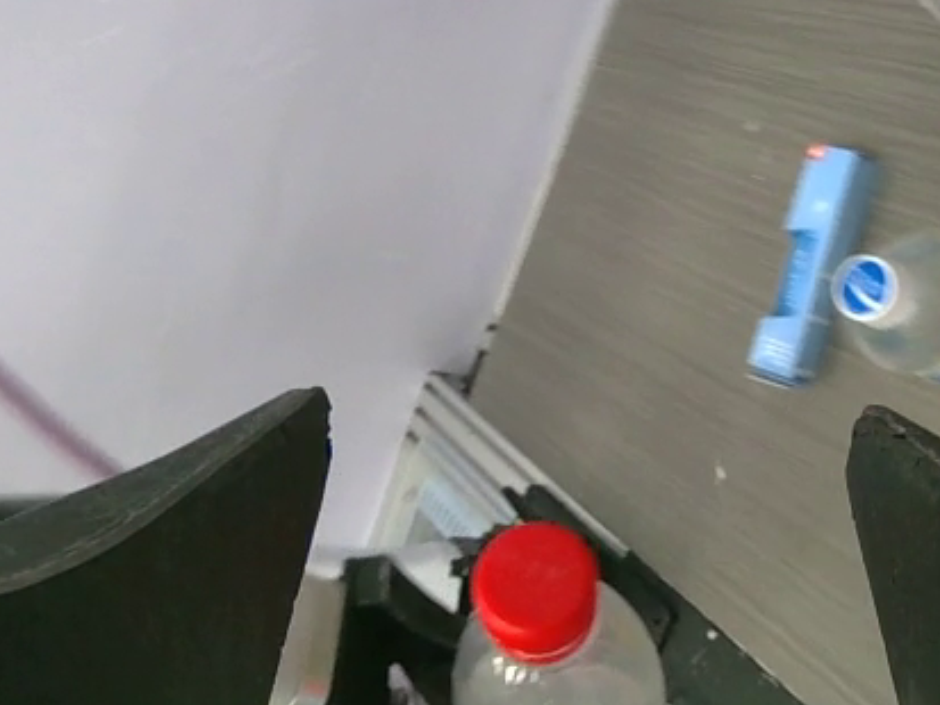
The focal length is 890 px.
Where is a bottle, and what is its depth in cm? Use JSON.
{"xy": [563, 674], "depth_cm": 25.2}
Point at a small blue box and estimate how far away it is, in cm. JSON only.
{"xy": [827, 210], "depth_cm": 60.3}
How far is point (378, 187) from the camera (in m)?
0.852
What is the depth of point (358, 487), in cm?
98.0
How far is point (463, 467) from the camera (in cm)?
90.4
